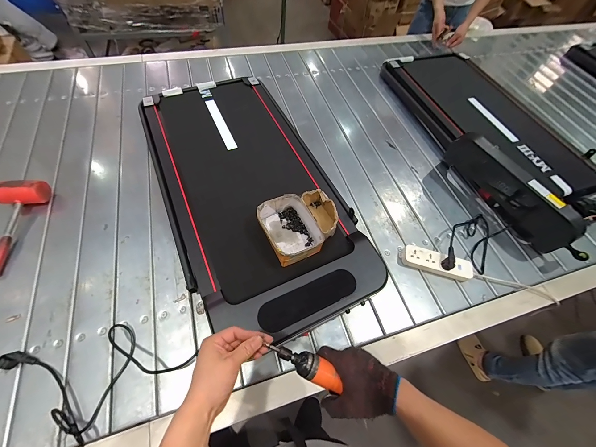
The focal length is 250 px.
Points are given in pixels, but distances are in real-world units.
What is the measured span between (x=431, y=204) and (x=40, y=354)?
4.305 ft

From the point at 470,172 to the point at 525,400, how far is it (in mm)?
1349

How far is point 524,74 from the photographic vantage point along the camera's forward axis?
5.826 feet

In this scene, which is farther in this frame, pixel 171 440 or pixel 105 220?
pixel 105 220

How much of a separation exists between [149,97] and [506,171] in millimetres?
1396

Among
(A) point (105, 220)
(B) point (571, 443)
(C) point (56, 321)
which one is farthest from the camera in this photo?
(B) point (571, 443)

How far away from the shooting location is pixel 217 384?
353 millimetres

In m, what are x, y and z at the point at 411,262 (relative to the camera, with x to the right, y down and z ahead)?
(0.376, 0.127, 0.837)

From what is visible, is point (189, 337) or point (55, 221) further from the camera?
point (55, 221)

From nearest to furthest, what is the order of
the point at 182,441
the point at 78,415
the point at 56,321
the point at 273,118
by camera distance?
the point at 182,441 < the point at 78,415 < the point at 56,321 < the point at 273,118

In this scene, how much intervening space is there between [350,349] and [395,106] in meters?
1.354

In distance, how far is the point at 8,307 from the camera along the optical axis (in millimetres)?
717

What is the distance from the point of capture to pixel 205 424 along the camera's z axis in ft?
1.108

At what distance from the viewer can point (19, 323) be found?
27.66 inches

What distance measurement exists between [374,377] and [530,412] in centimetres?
167.3

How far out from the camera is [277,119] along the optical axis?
1.087 metres

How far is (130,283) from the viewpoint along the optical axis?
2.478 ft

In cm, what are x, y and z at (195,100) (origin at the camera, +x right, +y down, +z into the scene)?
(-44.4, -53.3, 110.1)

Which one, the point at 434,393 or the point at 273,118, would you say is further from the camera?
the point at 434,393

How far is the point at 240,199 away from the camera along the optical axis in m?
0.868

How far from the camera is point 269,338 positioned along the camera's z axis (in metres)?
0.421

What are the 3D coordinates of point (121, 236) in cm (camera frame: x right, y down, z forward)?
(-58.0, 4.3, 83.3)

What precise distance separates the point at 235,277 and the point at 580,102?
203.5cm
